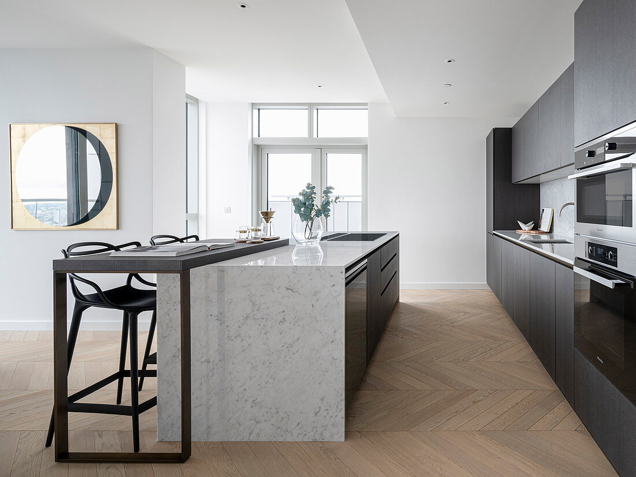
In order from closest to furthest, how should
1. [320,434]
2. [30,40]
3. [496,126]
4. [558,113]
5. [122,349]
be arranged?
[320,434]
[122,349]
[558,113]
[30,40]
[496,126]

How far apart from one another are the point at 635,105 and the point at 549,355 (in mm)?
1712

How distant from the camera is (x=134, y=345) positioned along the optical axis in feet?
6.84

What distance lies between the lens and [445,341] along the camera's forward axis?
150 inches

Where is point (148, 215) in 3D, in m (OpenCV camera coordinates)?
(-1.61, -0.21, 4.41)

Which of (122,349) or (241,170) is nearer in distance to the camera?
(122,349)

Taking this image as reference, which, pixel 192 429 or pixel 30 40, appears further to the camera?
pixel 30 40

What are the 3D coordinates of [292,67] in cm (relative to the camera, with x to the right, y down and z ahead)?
(-28, -189, 511)

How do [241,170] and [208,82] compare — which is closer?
[208,82]

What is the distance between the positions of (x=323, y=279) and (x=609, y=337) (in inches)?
45.9

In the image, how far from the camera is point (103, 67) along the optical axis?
438cm

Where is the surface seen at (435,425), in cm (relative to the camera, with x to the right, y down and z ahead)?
(58, 92, 228)

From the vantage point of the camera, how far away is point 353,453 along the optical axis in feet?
6.56

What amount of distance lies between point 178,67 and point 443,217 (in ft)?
13.2

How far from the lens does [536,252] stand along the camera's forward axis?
3.17 m

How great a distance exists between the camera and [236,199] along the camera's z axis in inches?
270

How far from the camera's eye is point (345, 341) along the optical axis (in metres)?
2.08

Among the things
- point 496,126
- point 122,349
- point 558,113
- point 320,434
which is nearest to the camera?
point 320,434

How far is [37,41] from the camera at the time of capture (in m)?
4.20

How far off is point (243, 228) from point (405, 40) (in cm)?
204

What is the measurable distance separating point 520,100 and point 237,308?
4966mm

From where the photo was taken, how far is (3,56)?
435 centimetres

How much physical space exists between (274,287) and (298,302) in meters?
0.13
